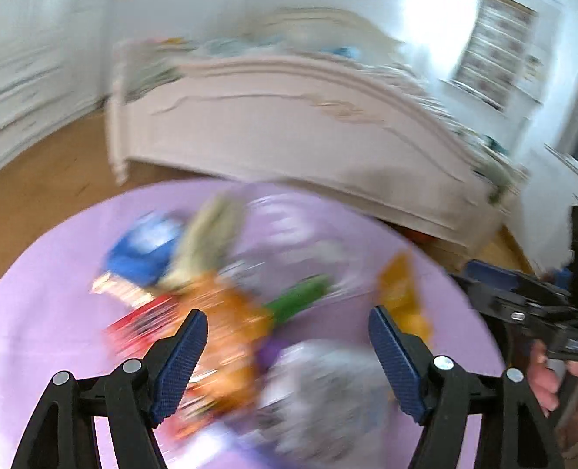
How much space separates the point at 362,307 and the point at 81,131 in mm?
2249

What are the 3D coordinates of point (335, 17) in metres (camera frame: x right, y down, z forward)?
(0.484, -2.245, 2.072)

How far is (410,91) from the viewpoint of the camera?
152.9 cm

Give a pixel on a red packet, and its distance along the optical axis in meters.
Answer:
[141, 327], 0.145 meters

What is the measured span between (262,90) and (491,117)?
8.140ft

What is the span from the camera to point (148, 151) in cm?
107.1

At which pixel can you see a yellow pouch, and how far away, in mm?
(400, 297), 228 mm

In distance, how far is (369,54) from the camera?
2277 mm

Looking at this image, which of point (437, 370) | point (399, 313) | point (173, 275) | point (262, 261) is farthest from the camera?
point (262, 261)

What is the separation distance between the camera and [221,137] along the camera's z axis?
3.327 ft

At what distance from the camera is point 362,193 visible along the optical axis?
3.672 feet

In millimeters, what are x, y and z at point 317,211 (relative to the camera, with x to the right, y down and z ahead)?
(37, -30, 347)

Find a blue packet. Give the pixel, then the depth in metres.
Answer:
(144, 251), 0.210 metres

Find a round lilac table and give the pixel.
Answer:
(33, 310)

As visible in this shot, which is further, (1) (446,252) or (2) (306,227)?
(1) (446,252)

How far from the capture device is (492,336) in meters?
0.430

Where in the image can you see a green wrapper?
(298,299)

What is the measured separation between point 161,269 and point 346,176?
97.4 centimetres

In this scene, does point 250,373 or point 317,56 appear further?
point 317,56

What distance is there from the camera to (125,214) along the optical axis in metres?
0.258

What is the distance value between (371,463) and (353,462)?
1.6cm

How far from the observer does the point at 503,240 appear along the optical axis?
1.859 meters

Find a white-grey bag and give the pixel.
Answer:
(324, 401)
